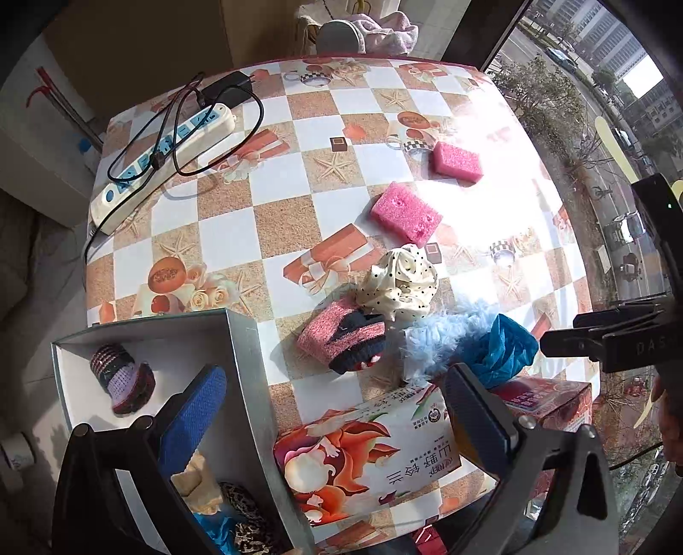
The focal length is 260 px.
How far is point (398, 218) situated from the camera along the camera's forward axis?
0.266m

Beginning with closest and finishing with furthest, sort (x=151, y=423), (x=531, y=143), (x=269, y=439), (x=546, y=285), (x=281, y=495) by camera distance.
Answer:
(x=151, y=423)
(x=281, y=495)
(x=269, y=439)
(x=546, y=285)
(x=531, y=143)

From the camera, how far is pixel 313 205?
28.0cm

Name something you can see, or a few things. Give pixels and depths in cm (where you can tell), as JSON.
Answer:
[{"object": "flowered tissue pack", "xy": [363, 457], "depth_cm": 18.1}, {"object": "table", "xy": [273, 184], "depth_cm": 27.7}, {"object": "white box", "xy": [246, 384], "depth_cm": 16.3}, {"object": "leopard scrunchie", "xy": [248, 512]}, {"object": "beige sock", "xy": [197, 483]}]

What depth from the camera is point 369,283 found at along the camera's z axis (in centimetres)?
22.2

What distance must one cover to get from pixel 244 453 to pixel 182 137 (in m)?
0.375

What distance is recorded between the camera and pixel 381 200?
268 millimetres

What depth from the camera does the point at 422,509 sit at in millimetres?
228

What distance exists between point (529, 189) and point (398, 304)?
34.2 cm

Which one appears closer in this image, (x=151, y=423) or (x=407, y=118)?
(x=151, y=423)

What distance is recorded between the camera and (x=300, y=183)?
28.1 cm

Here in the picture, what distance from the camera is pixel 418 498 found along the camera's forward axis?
0.760 feet

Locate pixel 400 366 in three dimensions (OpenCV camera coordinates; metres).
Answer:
(0.069, 0.078, 0.261)

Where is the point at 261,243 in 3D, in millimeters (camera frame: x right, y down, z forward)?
(-78, -51, 268)

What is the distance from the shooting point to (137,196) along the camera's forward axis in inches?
9.47

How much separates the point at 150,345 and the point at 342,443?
224 millimetres

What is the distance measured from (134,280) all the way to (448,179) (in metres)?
0.416

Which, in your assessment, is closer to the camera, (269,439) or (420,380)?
(269,439)
